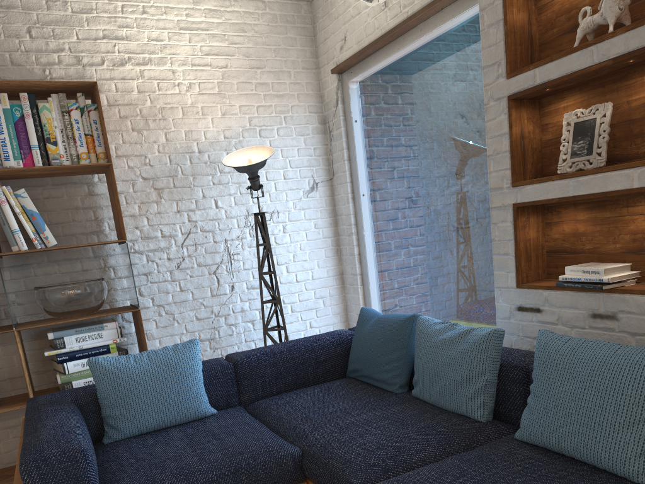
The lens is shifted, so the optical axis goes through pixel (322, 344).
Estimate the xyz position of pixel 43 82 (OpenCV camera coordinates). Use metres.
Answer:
(-1.46, -1.37, 2.87)

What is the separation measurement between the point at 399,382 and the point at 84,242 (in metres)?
2.16

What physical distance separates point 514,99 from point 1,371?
3154 mm

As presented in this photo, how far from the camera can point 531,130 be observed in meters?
2.37

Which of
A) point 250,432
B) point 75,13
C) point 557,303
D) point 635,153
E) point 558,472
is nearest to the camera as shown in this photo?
point 558,472

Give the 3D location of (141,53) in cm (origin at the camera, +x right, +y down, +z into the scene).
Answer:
(-113, -182, 343)

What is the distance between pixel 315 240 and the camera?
413cm

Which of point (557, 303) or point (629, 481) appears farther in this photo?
point (557, 303)

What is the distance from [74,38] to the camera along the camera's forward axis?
3.26m

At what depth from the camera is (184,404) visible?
2636 millimetres

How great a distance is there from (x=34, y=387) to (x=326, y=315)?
2.06 meters

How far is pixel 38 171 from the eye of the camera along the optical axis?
118 inches

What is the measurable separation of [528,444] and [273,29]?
329 cm

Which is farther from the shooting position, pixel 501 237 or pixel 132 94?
pixel 132 94

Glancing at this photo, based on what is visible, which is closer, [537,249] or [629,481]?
[629,481]

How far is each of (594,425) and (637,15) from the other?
1.47 meters

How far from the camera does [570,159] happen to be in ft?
7.12

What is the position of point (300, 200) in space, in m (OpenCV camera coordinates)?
(-0.16, -1.05, 4.03)

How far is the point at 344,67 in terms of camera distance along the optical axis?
143 inches

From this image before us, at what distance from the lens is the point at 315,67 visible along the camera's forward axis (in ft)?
13.0

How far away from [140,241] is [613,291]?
9.09ft

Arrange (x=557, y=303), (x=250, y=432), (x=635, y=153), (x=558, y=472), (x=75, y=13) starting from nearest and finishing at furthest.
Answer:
(x=558, y=472)
(x=635, y=153)
(x=557, y=303)
(x=250, y=432)
(x=75, y=13)

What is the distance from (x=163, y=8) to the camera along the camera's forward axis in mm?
3452
